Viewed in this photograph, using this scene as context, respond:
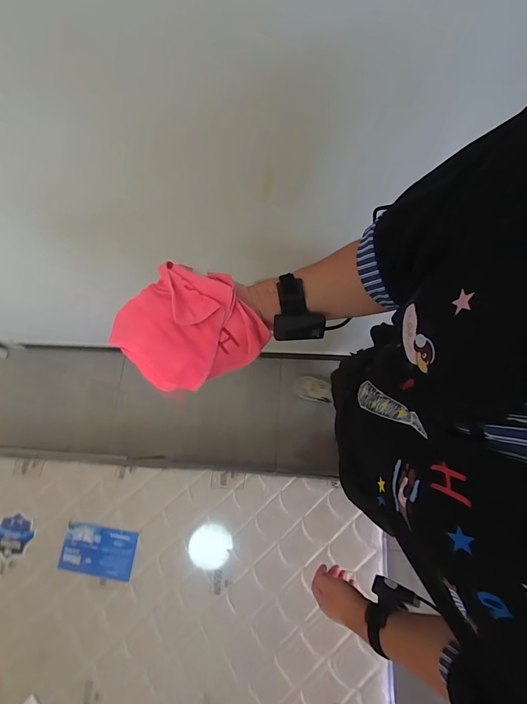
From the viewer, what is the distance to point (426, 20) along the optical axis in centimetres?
35.4

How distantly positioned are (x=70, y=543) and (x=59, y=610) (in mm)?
203

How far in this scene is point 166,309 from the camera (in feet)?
1.56

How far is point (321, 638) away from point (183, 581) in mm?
441

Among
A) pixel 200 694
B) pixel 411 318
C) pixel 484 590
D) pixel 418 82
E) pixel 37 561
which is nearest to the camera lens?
pixel 484 590

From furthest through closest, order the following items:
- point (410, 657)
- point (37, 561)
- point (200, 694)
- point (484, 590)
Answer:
1. point (37, 561)
2. point (200, 694)
3. point (410, 657)
4. point (484, 590)

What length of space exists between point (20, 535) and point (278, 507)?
2.824 ft

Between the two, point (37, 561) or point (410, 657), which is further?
point (37, 561)

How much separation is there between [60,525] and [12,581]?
207 mm

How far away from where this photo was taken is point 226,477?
114.7cm

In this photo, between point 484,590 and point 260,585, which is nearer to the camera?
point 484,590

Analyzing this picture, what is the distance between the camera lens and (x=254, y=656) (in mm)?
1001

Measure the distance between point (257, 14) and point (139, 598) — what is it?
1.37 meters

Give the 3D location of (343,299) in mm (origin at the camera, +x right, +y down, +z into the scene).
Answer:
(112, -73, 477)

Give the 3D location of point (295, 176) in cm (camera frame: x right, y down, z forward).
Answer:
(5.7, -30.8, 60.1)

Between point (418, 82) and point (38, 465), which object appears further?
point (38, 465)

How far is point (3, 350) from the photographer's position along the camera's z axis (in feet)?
6.00

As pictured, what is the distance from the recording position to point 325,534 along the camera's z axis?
42.36 inches

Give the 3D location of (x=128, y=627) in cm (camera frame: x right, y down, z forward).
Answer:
(-41.0, 83.3, 103.7)

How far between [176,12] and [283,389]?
65.34 inches

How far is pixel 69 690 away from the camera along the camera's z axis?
101.8cm

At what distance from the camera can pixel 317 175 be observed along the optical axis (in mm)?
595

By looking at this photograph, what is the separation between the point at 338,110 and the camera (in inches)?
18.94
